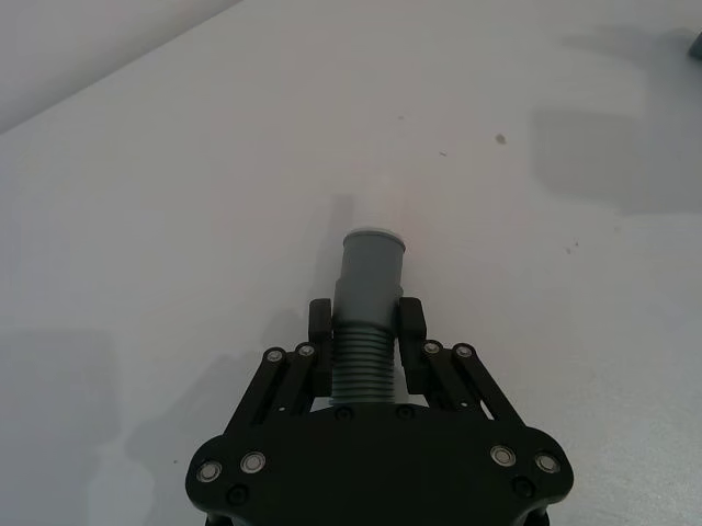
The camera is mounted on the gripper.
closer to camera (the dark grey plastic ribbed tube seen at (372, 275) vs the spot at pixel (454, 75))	The dark grey plastic ribbed tube seen at (372, 275)
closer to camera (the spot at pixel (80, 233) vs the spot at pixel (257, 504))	The spot at pixel (257, 504)
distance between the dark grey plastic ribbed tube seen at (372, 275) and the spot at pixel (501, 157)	10 centimetres
